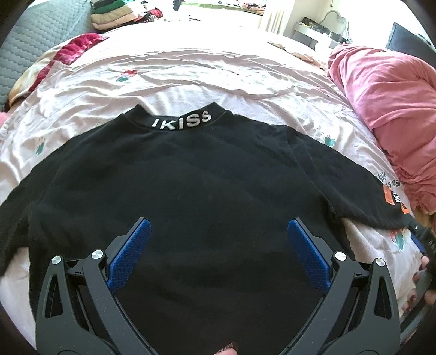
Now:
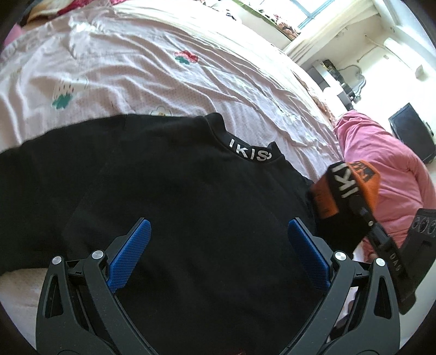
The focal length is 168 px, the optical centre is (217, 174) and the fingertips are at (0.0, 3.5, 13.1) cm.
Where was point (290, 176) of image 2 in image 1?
[246, 128]
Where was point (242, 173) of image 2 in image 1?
[168, 144]
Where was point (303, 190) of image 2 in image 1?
[272, 139]
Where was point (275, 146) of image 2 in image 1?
[215, 105]
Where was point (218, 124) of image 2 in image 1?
[138, 113]
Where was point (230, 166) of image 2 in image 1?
[153, 143]
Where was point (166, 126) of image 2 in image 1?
[94, 133]
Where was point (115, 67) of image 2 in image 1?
[68, 111]
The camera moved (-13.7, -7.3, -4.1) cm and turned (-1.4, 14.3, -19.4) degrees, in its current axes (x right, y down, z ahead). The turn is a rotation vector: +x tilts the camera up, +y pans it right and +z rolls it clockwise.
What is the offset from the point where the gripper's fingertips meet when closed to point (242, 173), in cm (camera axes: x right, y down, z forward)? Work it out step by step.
Same point in image 1: (168, 144)
Lens distortion: small
Corrected for the turn = (168, 144) rotated by (1.4, -14.3, 19.4) degrees = (134, 113)
Disparity in x = 134 - 242 = -108 px
Pixels from centre = 134 - 217 = -83 px
Depth = (focal length * move right - pixels from centre * move ahead) / disparity = (168 * (-13.7) - (-83) * (-4.1)) / (-108) = (-2301.6 - 340.3) / (-108) = -2641.9 / (-108) = 24.5 cm
Right of the camera = (x - centre x) * depth / focal length = (242 - 217) * 24.5 / 168 = 3.6 cm
Down from the camera = (y - centre y) * depth / focal length = (173 - 174) * 24.5 / 168 = -0.1 cm
From the fingertips = (right, down, depth) - fingertips = (3.6, -0.1, 24.5) - (0.0, 3.5, 13.1) = (3.6, -3.6, 11.4) cm
Between the fingers? no
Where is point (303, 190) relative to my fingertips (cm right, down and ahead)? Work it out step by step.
Same point in image 1: (272, 139)
Lens distortion: too large to triangulate
Depth by eye ≈ 30.3 cm
Right of the camera ≈ 17.2 cm
Down from the camera ≈ 3.3 cm
From the fingertips = (right, down, depth) - fingertips = (17.2, 3.3, 30.3) - (0.0, 3.5, 13.1) = (17.2, -0.2, 17.2) cm
Between the fingers? no
